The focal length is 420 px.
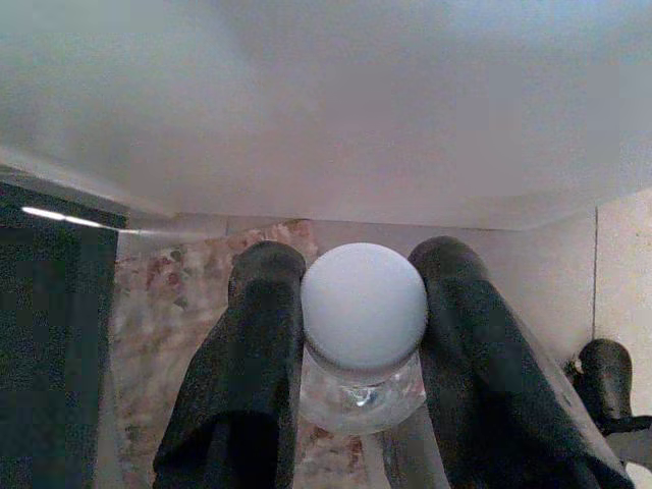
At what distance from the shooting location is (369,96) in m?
0.19

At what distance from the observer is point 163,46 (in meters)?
0.16

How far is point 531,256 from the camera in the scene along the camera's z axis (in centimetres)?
61.8

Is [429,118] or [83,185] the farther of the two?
[83,185]

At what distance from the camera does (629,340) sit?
0.60 m

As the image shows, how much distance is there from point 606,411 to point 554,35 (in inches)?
23.22

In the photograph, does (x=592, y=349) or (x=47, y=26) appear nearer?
(x=47, y=26)

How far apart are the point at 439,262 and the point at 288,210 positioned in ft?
1.65

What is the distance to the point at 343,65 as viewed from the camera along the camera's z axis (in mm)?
165

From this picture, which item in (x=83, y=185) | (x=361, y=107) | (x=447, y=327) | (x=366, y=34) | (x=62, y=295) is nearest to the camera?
(x=447, y=327)

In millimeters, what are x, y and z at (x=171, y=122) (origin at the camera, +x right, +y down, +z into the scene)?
(-94, -72, 245)

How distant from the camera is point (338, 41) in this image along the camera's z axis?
14.8 centimetres

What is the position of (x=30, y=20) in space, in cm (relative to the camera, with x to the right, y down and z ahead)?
(-10.8, -8.0, 14.9)

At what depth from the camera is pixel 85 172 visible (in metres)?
0.40

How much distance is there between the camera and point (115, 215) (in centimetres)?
65.1

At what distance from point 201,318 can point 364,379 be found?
0.62 metres

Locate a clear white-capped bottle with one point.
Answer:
[364, 305]
